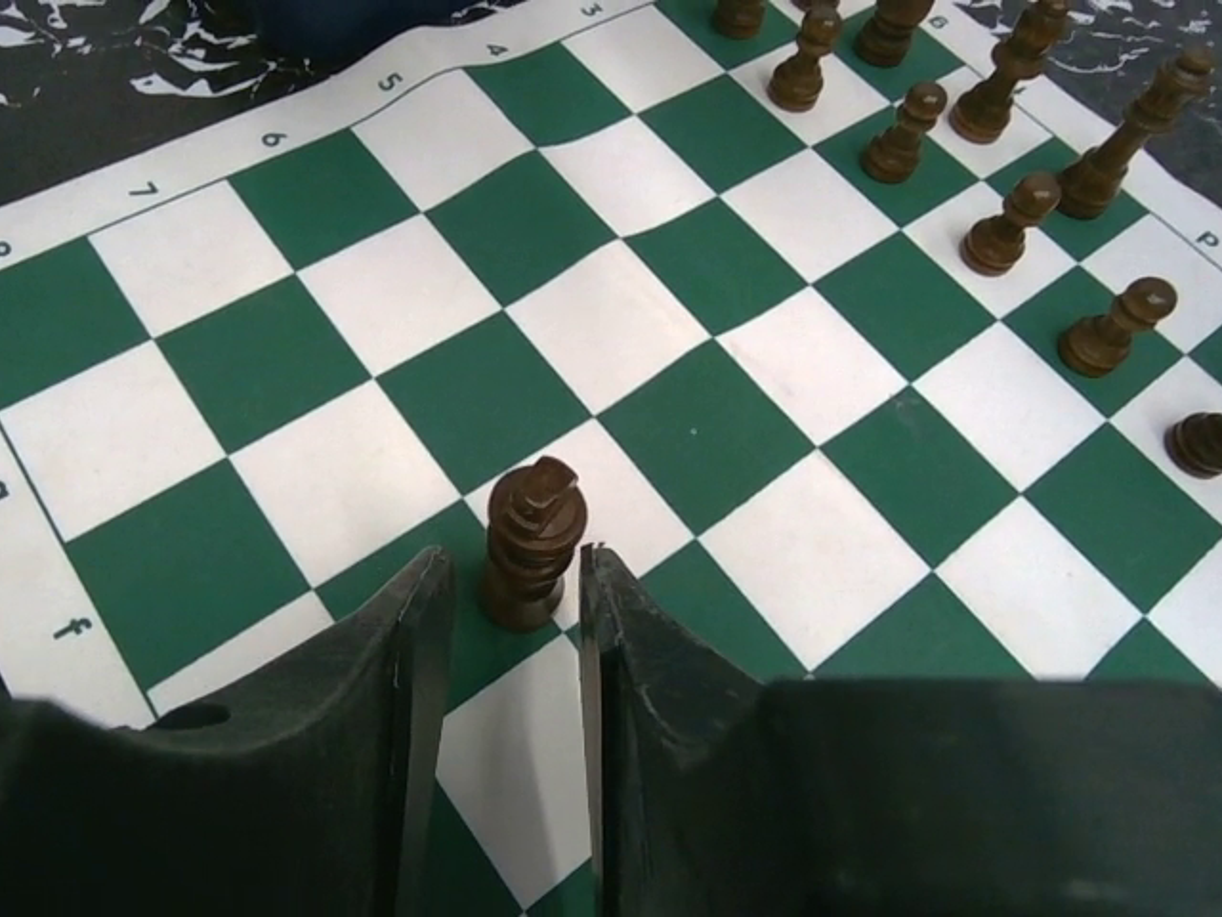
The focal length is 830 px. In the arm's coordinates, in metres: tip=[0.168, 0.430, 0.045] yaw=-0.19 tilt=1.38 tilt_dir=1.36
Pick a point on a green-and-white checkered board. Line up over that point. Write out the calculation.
Green-and-white checkered board: pixel (516, 253)
Going straight down, the gripper lands at: (511, 565)
Gap right in the image: about 0.001 m
Gap up in the image: about 0.095 m
Image right, in the arm's axes = (cos(yaw), sin(yaw)) = (cos(-0.19), sin(-0.19)) = (0.982, -0.189)
Image up, in the arm's axes = (-sin(yaw), cos(yaw)) = (0.189, 0.982)
Move = gap right * image right + gap up * image up = 0.001 * (0.982, -0.189) + 0.095 * (0.189, 0.982) = (0.019, 0.093) m
New position = tip + move = (0.168, 0.430) + (0.019, 0.093) = (0.187, 0.523) m
Length of the move = sqrt(0.019^2 + 0.093^2) = 0.095 m
Lined up before moving (within 0.02 m)? 0.095 >= 0.02, so no
